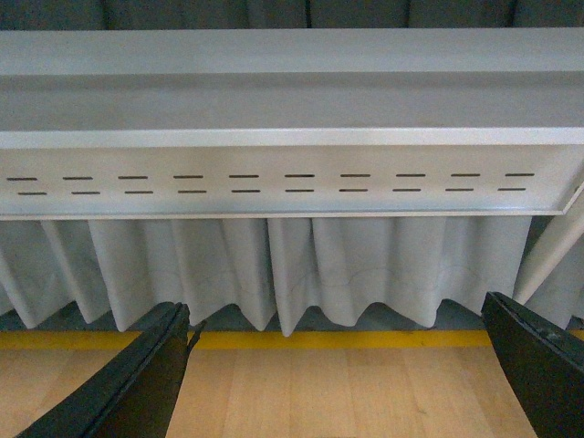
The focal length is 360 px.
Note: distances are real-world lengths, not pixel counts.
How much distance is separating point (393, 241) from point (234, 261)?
0.320 meters

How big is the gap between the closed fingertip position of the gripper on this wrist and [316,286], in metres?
0.683

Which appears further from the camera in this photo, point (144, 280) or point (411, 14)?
point (144, 280)

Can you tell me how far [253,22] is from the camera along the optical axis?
0.529m

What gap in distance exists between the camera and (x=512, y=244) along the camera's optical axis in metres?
0.661

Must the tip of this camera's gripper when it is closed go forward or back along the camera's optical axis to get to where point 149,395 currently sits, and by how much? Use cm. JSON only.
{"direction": "back", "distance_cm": 2.4}

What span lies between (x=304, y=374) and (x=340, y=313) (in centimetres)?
14.5

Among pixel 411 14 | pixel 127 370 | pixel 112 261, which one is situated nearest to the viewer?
pixel 127 370

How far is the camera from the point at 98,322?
2.794 feet

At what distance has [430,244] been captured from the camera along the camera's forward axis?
0.680 meters

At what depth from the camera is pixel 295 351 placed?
0.781 meters

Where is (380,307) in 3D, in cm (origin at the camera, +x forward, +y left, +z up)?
(83.2, -20.1, -19.2)

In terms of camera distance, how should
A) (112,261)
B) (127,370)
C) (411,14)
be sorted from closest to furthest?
(127,370) → (411,14) → (112,261)

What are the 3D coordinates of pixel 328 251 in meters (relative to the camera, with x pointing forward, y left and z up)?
(0.717, -0.070, -0.055)

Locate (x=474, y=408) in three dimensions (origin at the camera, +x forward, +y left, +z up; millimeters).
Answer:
(675, -342, -347)

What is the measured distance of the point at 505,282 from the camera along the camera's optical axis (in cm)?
69.7

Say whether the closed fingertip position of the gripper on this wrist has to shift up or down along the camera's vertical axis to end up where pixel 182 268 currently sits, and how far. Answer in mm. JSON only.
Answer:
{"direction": "down", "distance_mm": 69}

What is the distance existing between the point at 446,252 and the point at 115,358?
760 millimetres

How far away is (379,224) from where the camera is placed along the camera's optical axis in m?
0.709

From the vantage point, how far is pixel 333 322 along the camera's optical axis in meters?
0.857

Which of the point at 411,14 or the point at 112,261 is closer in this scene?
the point at 411,14

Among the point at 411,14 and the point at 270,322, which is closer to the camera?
the point at 411,14

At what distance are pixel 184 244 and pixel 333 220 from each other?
290mm

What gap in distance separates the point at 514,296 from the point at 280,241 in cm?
49.1

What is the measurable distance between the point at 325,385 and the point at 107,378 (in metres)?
0.724

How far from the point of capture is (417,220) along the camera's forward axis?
649 millimetres

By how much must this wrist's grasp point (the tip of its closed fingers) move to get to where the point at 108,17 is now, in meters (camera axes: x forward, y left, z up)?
(0.442, 0.286, 0.333)
